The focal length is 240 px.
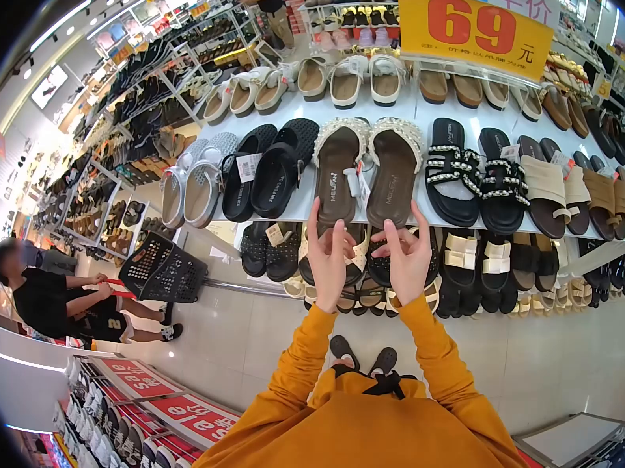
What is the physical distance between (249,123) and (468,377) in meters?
0.723

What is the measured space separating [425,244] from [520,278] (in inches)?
18.58

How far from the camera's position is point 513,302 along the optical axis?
0.720 m

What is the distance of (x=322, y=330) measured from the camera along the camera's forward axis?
0.381 m

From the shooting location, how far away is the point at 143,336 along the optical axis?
1.385 meters

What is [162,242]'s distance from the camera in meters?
1.630

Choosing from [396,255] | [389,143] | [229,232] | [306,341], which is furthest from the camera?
[229,232]

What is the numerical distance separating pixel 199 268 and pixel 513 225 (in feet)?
5.987

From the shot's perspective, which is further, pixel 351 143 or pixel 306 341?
pixel 351 143

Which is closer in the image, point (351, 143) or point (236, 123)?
point (351, 143)

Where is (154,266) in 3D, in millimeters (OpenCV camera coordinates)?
(-1218, 230, 1567)

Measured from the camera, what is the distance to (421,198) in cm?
36.4

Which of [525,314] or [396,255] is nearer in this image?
[396,255]

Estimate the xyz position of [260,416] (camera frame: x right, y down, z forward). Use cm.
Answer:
(-8.5, 27.4, 28.6)

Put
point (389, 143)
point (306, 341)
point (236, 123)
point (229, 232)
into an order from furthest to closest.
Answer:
point (229, 232)
point (236, 123)
point (389, 143)
point (306, 341)

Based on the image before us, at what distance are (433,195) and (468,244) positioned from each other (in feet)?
0.954

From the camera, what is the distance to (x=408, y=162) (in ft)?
1.249

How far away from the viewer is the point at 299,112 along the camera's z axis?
1.729ft

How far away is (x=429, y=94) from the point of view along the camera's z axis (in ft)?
1.414

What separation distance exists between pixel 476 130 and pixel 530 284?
0.471 meters

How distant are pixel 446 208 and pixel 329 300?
234 mm

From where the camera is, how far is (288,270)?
694 millimetres

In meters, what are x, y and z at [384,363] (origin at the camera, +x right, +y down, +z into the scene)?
(0.413, 0.759, 1.229)
